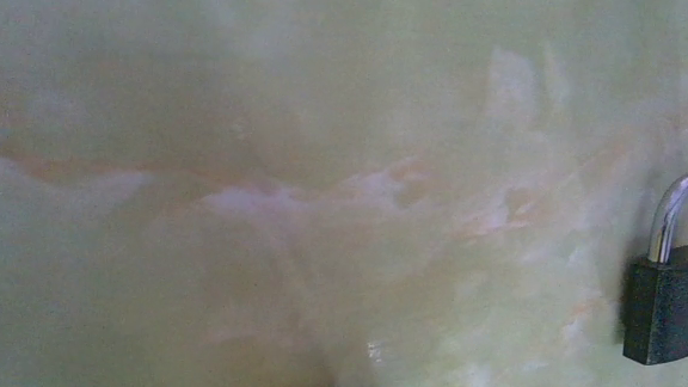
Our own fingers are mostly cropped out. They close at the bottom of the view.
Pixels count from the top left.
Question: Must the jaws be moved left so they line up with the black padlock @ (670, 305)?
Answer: no

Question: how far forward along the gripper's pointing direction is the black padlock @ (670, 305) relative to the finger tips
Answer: That'd be 32 mm.

